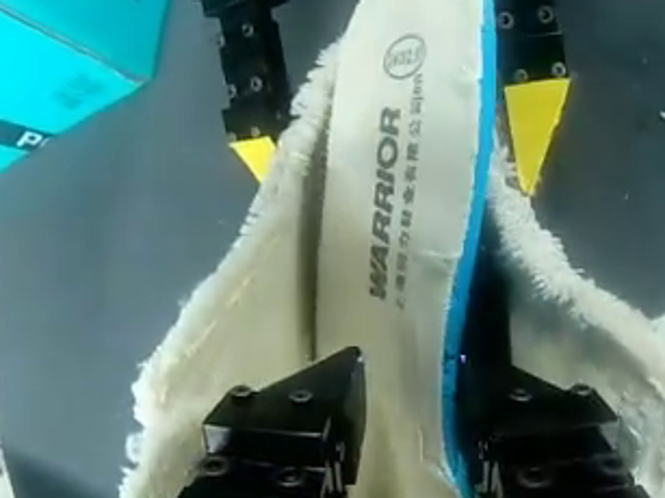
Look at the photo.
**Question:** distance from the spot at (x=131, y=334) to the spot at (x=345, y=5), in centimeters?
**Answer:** approx. 20.7 cm

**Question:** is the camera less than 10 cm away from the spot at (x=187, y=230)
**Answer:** nope

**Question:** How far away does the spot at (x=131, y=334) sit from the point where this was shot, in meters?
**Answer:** approx. 0.239 m

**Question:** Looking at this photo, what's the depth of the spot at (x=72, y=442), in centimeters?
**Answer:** approx. 26.8 cm

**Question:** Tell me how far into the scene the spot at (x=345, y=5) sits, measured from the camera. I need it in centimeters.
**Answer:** approx. 19.4 cm

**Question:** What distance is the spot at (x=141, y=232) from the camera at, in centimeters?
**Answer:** approx. 24.0 cm

